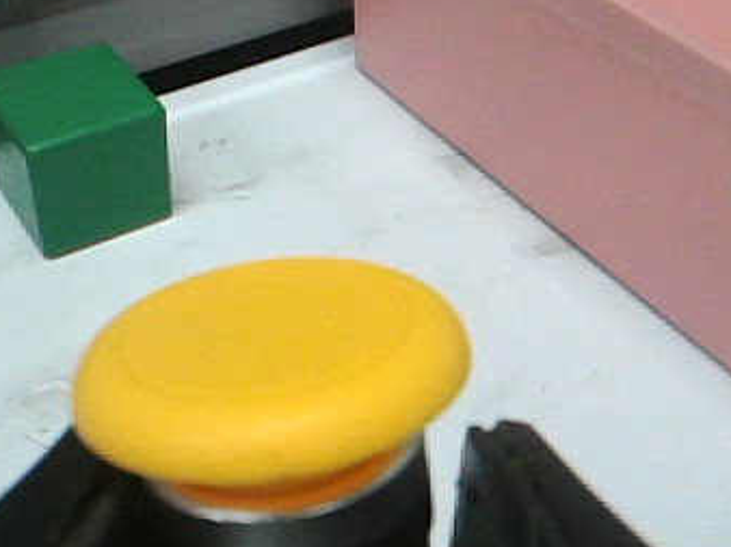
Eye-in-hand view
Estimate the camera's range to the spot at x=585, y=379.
13.1 inches

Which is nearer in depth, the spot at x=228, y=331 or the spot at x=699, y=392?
the spot at x=228, y=331

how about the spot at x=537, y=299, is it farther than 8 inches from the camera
yes

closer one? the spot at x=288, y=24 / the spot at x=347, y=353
the spot at x=347, y=353

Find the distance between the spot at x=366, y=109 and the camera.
17.0 inches

